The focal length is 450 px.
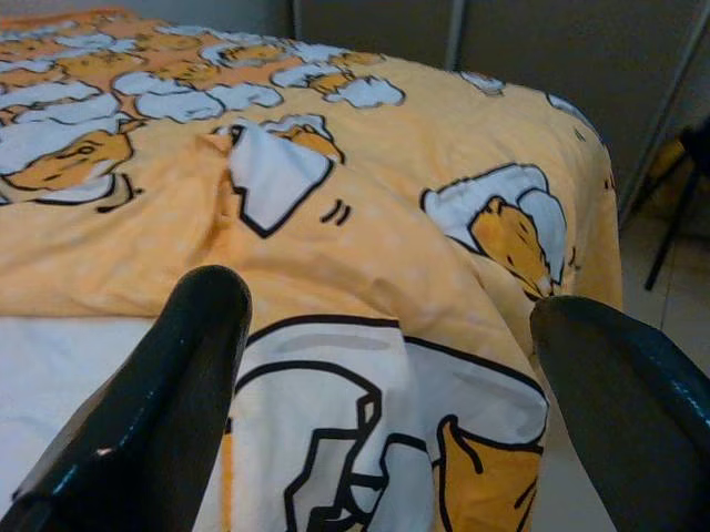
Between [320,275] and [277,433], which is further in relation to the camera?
[320,275]

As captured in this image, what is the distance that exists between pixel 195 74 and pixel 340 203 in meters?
0.54

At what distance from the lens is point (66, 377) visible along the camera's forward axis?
26.3 centimetres

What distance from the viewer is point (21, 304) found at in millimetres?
296

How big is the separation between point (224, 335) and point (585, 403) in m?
0.07

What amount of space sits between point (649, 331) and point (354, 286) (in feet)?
0.75

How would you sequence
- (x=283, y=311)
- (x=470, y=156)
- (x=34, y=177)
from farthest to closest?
1. (x=470, y=156)
2. (x=34, y=177)
3. (x=283, y=311)

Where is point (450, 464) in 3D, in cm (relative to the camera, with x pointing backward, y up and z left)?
(-32.3, -14.4, -6.7)

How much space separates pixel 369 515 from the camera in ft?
0.81

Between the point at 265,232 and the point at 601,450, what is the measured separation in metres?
0.27

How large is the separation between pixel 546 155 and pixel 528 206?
0.397 feet

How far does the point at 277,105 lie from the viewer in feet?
1.98

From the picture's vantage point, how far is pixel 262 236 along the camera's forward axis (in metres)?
0.32

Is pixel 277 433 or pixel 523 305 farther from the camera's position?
pixel 523 305

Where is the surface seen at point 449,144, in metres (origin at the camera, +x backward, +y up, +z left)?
(-0.534, 0.143, -0.109)

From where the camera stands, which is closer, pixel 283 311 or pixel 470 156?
pixel 283 311

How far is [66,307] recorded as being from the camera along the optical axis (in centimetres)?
29.6

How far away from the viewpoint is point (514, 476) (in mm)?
322

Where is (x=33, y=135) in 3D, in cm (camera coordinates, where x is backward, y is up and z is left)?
(-51.5, 14.9, 37.3)

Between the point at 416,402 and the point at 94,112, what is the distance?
55.8 cm

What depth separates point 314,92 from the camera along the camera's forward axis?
25.65 inches

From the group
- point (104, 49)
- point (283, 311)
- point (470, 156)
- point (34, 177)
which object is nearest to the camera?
point (283, 311)

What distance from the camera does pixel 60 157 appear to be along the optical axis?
18.56 inches
